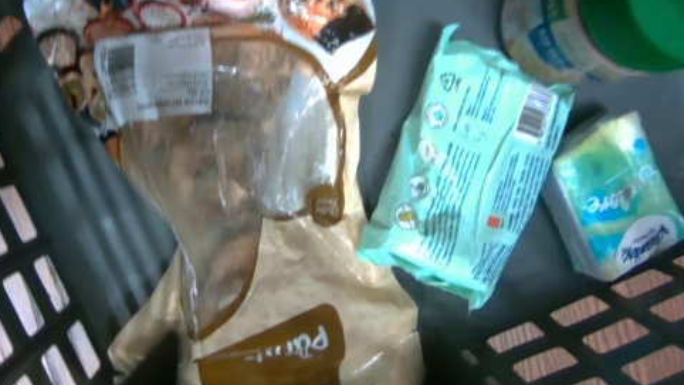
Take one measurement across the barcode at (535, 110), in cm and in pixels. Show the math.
Real span ~ 2.5 cm
Endpoints: (528, 135), (543, 88)
Span in pixels = sqrt((543 - 528)**2 + (135 - 88)**2) = 49 px
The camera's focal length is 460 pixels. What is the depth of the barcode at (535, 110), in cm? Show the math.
Depth = focal length * real span / span in pixels = 460 * 2.5 / 49 = 23.5 cm
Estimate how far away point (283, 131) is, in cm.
19.6
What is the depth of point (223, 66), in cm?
18.5
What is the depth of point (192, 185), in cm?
19.9
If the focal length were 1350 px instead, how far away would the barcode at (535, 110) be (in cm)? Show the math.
Depth = focal length * real span / span in pixels = 1350 * 2.5 / 49 = 68.9 cm
